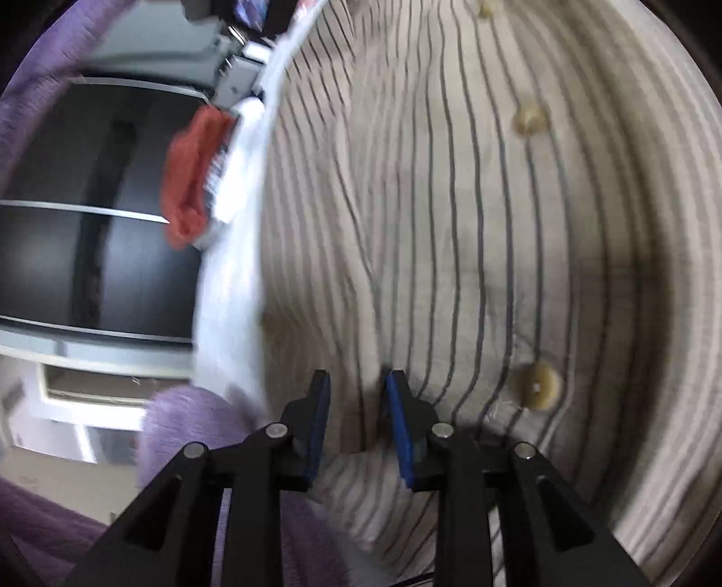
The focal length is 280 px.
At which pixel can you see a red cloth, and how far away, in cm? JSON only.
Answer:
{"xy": [190, 181], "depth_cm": 41.8}

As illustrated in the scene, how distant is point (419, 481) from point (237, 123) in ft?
2.101

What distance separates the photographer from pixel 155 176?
1.132 metres

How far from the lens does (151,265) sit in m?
1.243

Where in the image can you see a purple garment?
(194, 434)

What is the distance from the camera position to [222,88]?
1.016 meters

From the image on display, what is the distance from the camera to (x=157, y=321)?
4.325ft

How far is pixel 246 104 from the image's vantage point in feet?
1.494

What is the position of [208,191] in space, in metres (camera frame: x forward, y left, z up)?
(0.446, 0.291, 0.218)

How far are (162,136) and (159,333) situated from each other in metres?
1.172

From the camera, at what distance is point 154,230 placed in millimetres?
1211

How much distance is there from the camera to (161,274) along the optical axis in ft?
4.227

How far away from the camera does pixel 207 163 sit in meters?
0.432

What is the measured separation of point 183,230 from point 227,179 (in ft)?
0.413

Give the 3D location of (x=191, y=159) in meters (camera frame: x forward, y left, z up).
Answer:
(0.415, 0.329, 0.284)

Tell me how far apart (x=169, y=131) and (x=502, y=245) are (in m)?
1.821
